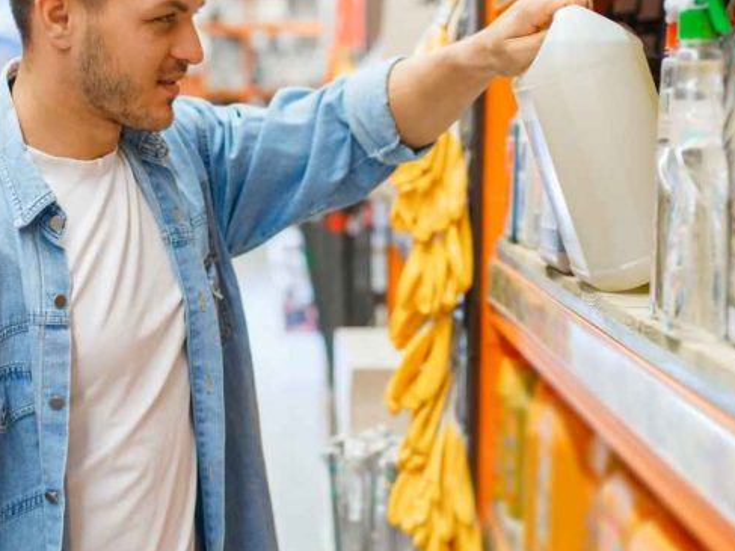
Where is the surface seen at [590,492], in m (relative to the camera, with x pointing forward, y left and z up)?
(1.62, -0.30, -0.29)

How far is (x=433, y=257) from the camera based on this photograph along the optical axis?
7.12 feet

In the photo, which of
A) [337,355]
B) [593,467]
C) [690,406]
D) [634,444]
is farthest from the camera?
[337,355]

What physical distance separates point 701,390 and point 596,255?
0.44 m

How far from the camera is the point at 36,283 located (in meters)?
1.46

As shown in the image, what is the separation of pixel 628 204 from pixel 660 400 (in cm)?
37

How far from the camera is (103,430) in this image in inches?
60.5

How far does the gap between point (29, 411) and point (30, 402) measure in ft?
0.04

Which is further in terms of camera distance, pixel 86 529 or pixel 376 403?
pixel 376 403

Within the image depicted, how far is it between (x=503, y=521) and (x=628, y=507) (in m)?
0.73

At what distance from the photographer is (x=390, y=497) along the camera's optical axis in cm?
229

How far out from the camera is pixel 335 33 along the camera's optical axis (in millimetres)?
9554

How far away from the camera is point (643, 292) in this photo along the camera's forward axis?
139 centimetres

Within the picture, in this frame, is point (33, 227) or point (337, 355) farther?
point (337, 355)

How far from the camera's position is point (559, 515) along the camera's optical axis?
1633 mm

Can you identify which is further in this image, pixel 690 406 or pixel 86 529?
pixel 86 529

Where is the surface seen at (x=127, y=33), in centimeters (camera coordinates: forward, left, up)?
(152, 30, 30)

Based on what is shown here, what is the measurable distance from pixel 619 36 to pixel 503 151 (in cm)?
83

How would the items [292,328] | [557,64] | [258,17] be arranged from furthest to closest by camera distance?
1. [258,17]
2. [292,328]
3. [557,64]

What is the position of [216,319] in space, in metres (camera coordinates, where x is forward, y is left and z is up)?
(1.68, 0.21, -0.06)

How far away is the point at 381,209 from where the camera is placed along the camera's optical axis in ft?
18.1

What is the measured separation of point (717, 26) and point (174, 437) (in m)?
0.89

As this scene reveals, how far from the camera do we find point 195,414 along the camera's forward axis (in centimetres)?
165
